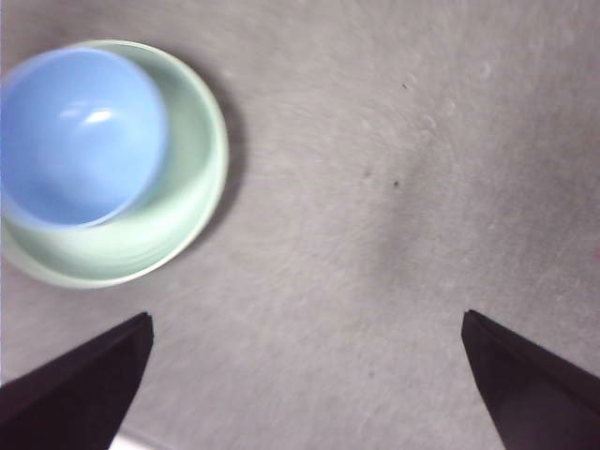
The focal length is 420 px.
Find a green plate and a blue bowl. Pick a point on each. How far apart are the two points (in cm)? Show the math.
Green plate: at (111, 253), depth ≈ 33.5 cm
Blue bowl: at (84, 117), depth ≈ 34.4 cm
Difference across the image ≈ 11.2 cm
Depth difference = 34.4 - 33.5 = 0.9 cm
Distance = sqrt(difference across the image^2 + depth difference^2) = sqrt(11.2^2 + 0.9^2) = 11.2 cm
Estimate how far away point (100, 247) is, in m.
0.34
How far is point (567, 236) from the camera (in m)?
0.32
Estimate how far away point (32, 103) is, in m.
0.32
